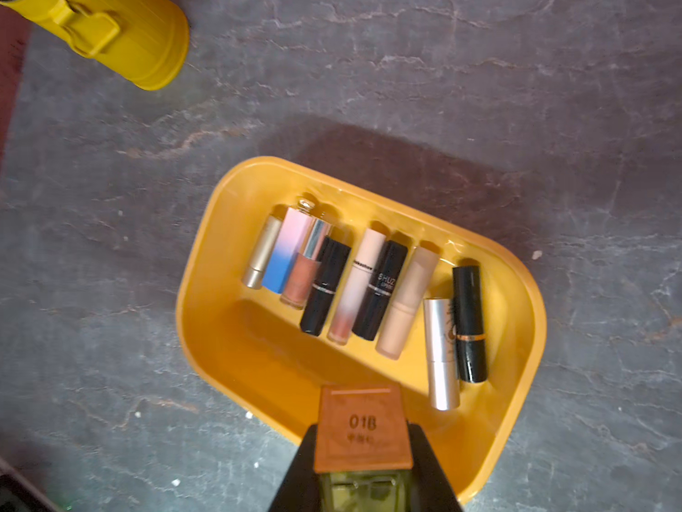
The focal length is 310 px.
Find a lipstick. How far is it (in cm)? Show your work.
Location: (383, 281)
Edges: (361, 337), (397, 243)
Apparent span = √((397 - 361)² + (337 - 243)²) = 101 px
Real span ≈ 7.5 cm
Distance from the camera = focal length · real span / apparent span = 310 · 7.5 / 101 = 23.0 cm
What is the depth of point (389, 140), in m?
0.265
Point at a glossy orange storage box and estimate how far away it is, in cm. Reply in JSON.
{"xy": [248, 349], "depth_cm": 27.7}
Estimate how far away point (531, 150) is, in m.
0.234
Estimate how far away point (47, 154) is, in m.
0.393
